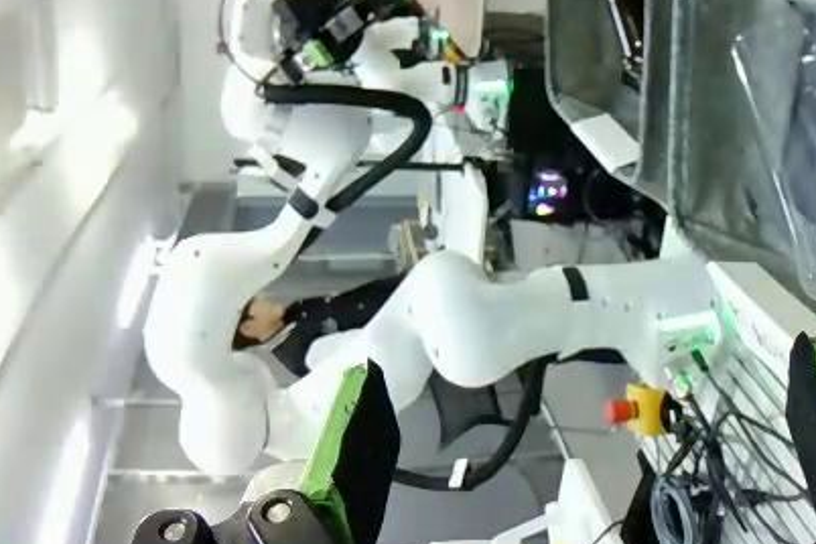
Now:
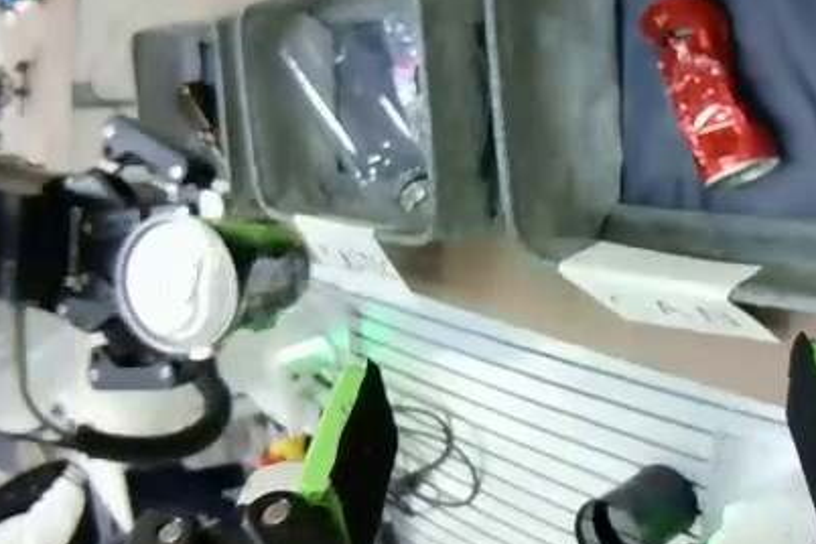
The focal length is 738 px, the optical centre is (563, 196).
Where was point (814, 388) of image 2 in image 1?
on the gripper
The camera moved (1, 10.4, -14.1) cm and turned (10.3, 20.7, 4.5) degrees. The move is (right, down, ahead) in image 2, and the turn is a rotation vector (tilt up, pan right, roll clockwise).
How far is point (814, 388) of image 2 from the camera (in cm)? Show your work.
Match in image 1: it moves with the camera, so can't triangulate
Depth ≈ 12.7 cm
